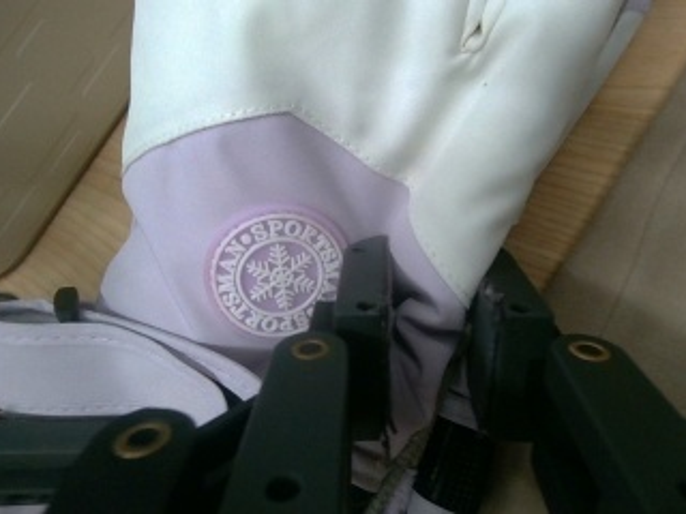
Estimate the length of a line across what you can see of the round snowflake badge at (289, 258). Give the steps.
Actual span ≈ 2.7 cm
Edge pixels: (230, 318), (324, 224)
Apparent span = √((324 - 230)² + (318 - 224)²) = 133 px
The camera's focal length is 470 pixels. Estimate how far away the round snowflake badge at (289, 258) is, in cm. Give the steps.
Depth = focal length × actual span / apparent span = 470 × 2.7 / 133 = 9.5 cm
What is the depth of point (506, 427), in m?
0.080
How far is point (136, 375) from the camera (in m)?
0.093
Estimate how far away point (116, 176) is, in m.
0.216
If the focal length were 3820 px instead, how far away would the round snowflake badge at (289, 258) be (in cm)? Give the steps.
Depth = focal length × actual span / apparent span = 3820 × 2.7 / 133 = 77.5 cm
